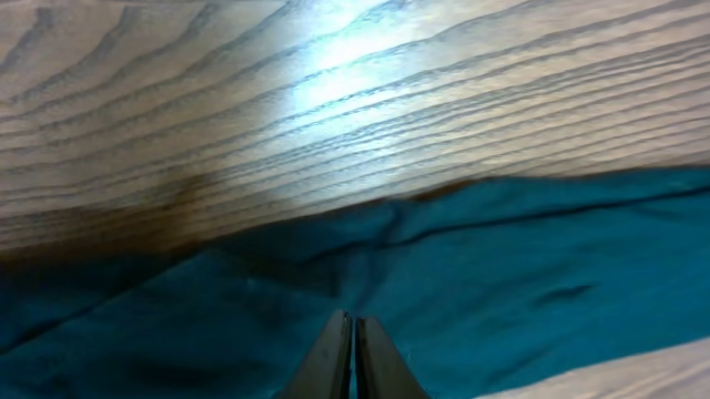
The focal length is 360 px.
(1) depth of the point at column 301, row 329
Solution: 8.0 inches
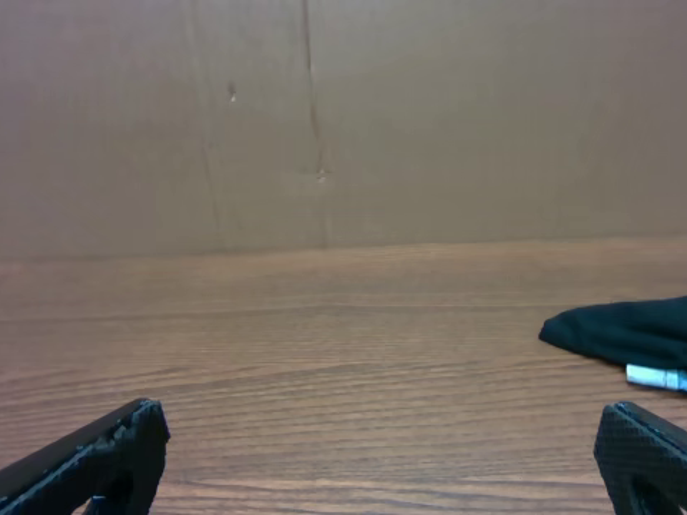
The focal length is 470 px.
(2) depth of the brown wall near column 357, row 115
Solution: 22.9 inches
